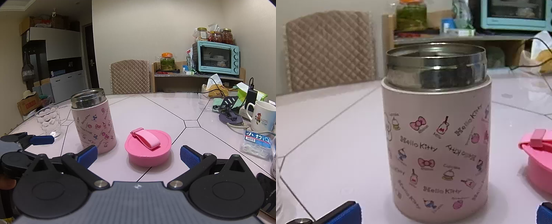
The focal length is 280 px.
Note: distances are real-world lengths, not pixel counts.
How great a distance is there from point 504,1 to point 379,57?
2.092 feet

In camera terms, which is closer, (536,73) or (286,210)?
(286,210)

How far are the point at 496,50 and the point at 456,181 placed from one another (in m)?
1.115

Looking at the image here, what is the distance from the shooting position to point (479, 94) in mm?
176

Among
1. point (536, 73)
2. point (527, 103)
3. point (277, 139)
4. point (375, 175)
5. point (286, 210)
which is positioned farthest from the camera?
point (536, 73)

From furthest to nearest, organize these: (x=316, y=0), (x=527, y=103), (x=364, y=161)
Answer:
(x=316, y=0) > (x=527, y=103) > (x=364, y=161)

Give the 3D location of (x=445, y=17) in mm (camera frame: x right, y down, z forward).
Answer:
(148, -474, 1323)

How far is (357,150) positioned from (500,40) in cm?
103.7

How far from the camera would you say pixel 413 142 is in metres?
0.183

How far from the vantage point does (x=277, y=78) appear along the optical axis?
1.292m

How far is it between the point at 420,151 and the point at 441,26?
121.3 cm

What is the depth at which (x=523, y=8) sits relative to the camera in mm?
1162

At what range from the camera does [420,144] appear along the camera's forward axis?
0.181 m

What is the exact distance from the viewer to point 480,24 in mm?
1133

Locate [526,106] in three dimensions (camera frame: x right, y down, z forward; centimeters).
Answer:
(18.6, -1.1, 43.0)

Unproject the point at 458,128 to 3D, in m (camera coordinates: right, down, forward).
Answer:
(0.029, 0.010, 0.175)

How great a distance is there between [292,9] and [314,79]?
1.297 ft

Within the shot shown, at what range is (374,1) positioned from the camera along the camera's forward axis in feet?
4.120

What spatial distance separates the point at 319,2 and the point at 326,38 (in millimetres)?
226

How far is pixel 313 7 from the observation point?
47.98 inches

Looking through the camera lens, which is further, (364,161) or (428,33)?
(428,33)

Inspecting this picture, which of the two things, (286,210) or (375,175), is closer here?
(286,210)

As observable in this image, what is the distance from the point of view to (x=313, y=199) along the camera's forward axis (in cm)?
24.0
